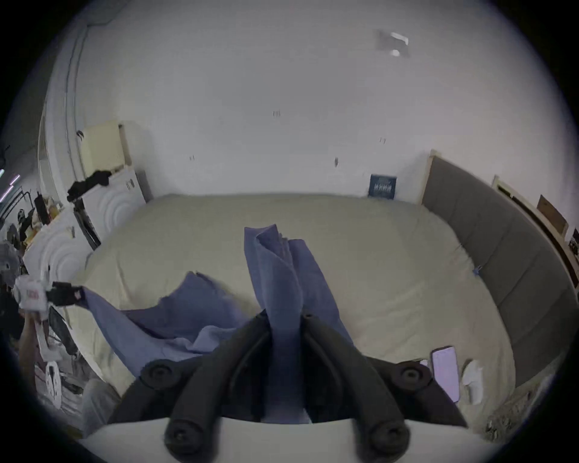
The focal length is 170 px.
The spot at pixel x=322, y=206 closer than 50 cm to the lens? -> No.
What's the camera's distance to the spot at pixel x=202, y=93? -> 75.5 cm.
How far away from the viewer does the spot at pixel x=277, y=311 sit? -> 9.5 cm.
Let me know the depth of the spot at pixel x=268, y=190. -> 109.4 cm.
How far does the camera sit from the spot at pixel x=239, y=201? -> 95.7 cm.
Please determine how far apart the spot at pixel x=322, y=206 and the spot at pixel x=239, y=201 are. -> 47.1 cm.
